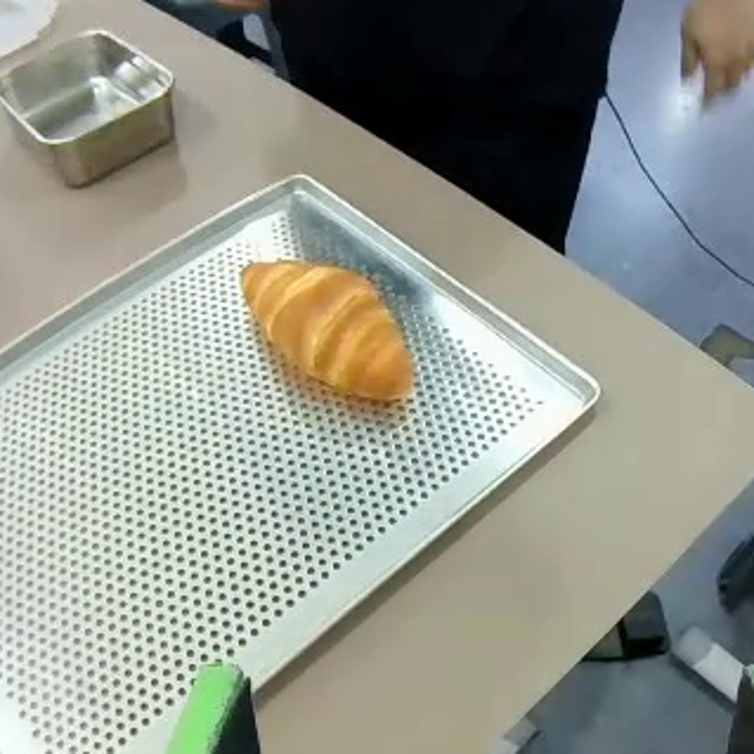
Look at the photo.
Q1. Not the length, the width: how wide is the bread at (325,315), in m?
A1. 0.069 m

